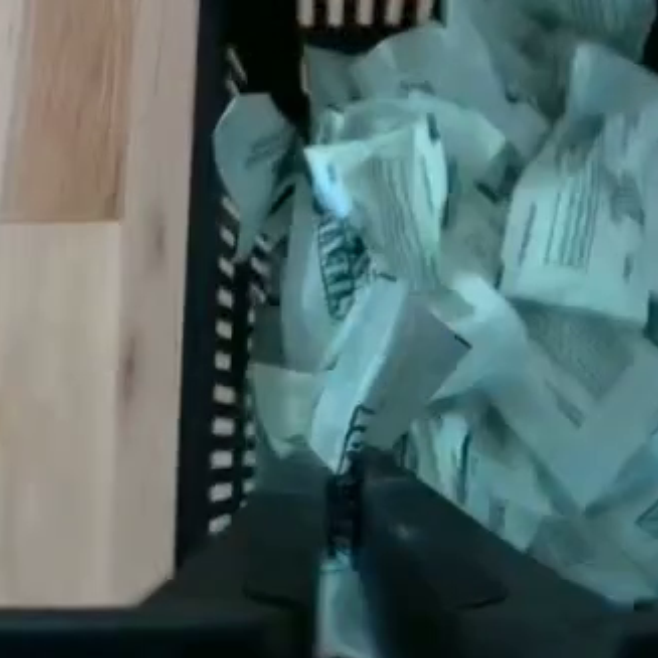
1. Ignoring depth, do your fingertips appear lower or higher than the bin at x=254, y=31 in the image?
Lower.
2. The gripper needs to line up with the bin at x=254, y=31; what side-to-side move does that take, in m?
0.017 m left.
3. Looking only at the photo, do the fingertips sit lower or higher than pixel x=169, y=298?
Lower.
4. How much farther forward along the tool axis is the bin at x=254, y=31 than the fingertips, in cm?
About 6.1 cm.
